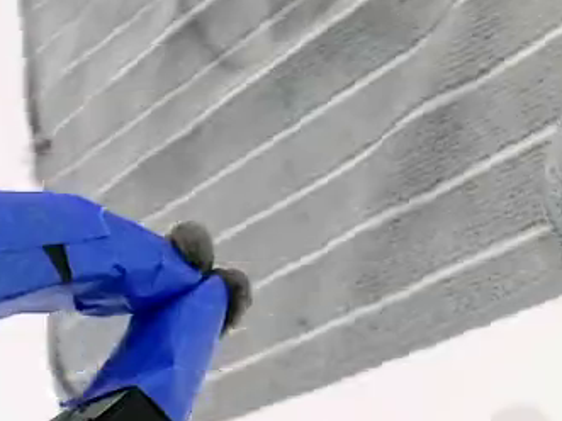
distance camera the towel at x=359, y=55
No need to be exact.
~250 millimeters.
